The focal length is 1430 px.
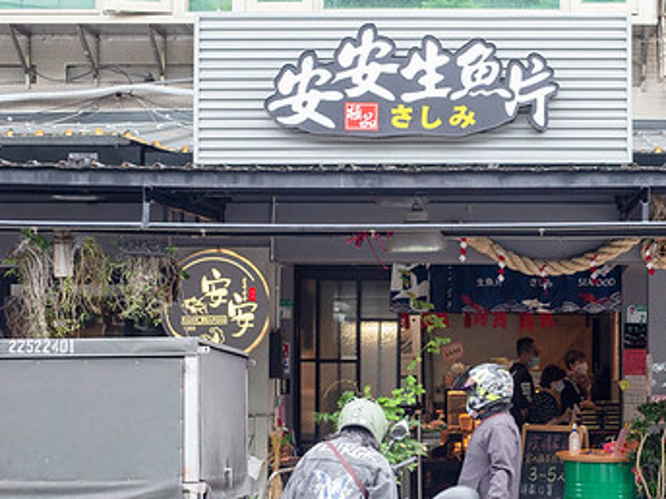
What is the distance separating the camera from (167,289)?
40.2 ft

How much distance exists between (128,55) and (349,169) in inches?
142

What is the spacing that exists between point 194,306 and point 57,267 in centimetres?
114

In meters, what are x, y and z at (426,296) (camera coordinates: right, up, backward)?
(0.92, -0.47, -13.99)

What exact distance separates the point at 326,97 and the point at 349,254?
1.93 meters

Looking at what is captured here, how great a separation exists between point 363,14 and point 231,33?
1131 mm

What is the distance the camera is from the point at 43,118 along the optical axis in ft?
45.2

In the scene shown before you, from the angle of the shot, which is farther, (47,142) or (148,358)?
(47,142)

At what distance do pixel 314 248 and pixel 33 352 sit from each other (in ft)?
13.6

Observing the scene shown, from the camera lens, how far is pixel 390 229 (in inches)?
455

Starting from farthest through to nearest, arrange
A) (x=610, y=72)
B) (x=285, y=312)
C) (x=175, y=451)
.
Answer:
(x=285, y=312) → (x=610, y=72) → (x=175, y=451)

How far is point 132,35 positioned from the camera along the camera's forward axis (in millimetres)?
13942

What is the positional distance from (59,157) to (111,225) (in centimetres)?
135

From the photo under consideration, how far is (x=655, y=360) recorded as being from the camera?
13.8 metres

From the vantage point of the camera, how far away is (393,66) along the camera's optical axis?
12.0m

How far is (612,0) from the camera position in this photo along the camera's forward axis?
13.3 meters

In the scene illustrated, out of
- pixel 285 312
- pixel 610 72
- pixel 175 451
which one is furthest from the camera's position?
pixel 285 312

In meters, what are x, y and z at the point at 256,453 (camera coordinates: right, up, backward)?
(-0.70, -1.88, -13.23)

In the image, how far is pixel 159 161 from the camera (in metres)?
12.3

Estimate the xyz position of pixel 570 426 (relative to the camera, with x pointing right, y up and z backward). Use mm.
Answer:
(2350, -1760, -14001)

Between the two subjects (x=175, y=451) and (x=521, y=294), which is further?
(x=521, y=294)

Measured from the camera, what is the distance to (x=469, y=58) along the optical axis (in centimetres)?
1203
